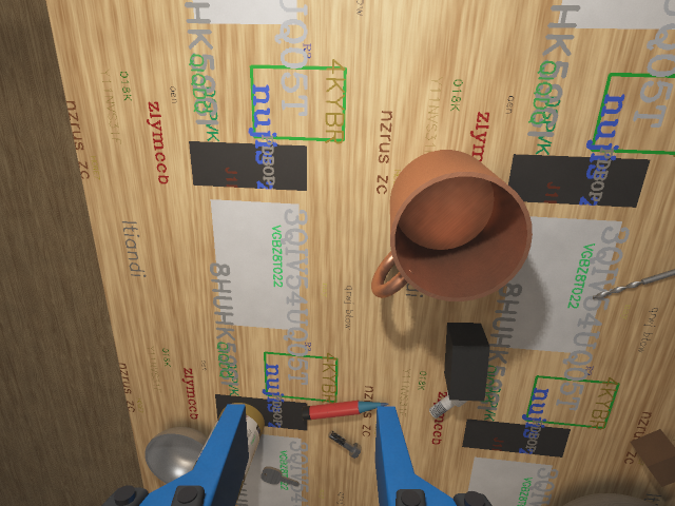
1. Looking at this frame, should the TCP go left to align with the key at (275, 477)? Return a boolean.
True
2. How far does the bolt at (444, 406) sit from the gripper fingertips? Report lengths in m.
0.315 m
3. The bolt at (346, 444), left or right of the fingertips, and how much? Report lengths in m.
0.014 m right
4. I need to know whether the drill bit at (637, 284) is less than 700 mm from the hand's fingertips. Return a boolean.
True
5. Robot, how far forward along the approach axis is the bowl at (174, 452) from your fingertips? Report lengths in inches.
11.3 in
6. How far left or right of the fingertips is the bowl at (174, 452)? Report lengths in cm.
18.8 cm left
